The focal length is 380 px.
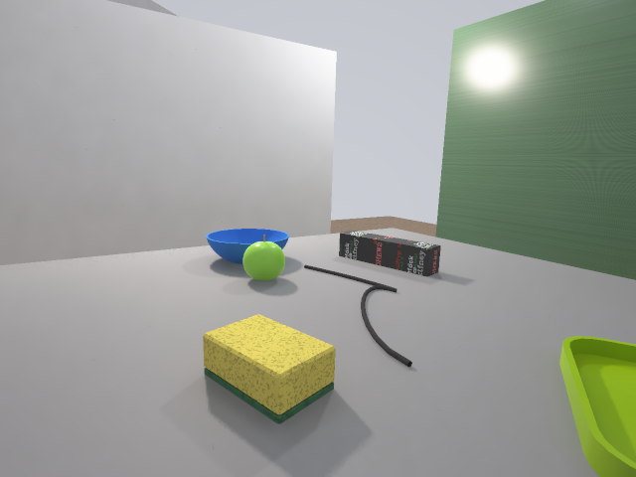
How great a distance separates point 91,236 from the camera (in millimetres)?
945

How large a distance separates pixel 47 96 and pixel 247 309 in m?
0.763

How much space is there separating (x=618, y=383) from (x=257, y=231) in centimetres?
57.5

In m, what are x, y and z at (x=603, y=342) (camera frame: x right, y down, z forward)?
(0.264, 0.096, 0.354)

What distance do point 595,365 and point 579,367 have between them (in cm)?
1.7

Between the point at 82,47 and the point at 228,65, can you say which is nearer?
the point at 82,47

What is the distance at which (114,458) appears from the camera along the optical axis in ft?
0.734

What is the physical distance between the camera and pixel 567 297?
0.526 metres

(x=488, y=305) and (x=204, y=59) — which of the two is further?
(x=204, y=59)

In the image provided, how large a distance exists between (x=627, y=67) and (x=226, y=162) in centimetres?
94.9

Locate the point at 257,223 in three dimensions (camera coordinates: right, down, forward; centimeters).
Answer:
(-18.6, -4.8, 118.6)

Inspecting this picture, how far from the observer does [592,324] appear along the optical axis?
437mm

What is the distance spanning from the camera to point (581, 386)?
27.8cm

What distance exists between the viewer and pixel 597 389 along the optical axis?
30.3 cm

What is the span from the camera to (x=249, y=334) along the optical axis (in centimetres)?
30.7

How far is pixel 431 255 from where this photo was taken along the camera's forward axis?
0.605 m

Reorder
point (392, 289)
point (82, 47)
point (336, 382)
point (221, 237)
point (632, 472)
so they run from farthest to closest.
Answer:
point (82, 47), point (221, 237), point (392, 289), point (336, 382), point (632, 472)
